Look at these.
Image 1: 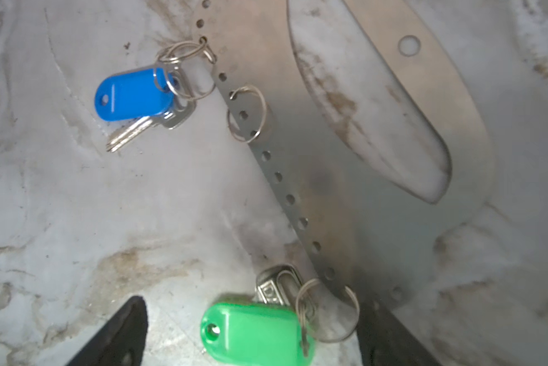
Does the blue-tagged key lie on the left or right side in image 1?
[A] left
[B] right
[A] left

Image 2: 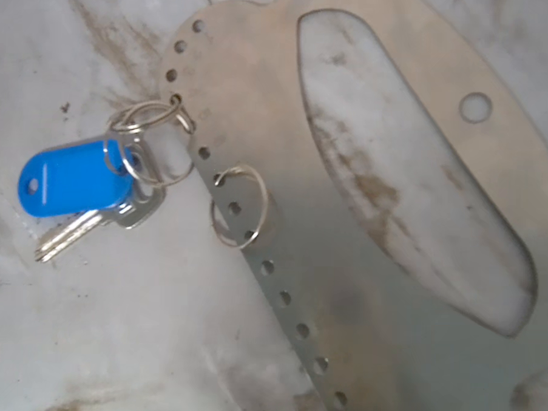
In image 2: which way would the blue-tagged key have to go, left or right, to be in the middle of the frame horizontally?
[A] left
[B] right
[B] right

